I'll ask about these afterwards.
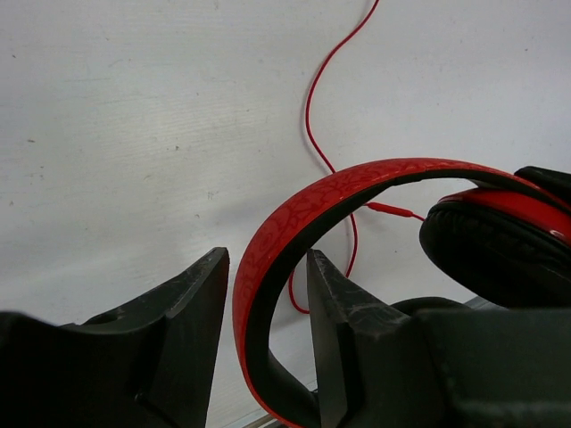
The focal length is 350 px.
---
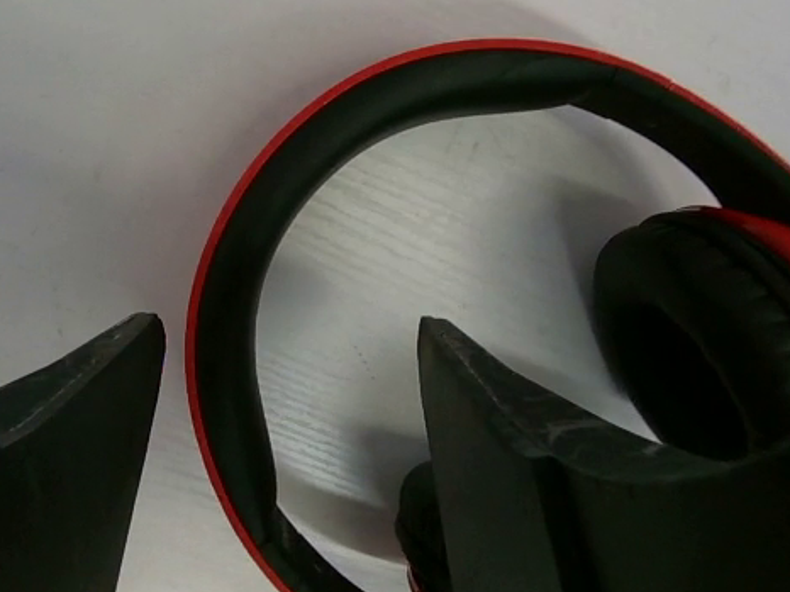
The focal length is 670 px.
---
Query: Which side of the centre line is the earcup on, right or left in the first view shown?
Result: Right
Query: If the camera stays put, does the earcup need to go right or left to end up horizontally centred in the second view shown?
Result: Left
